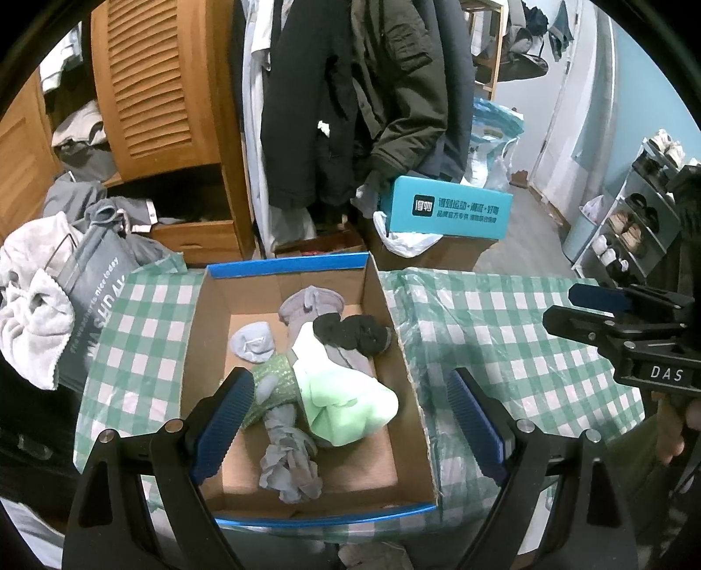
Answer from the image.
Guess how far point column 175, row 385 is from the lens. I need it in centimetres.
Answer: Approx. 32.8 cm
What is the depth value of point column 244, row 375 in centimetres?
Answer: Approx. 10.2 cm
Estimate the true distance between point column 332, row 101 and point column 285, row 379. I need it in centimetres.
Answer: Approx. 56.4 cm
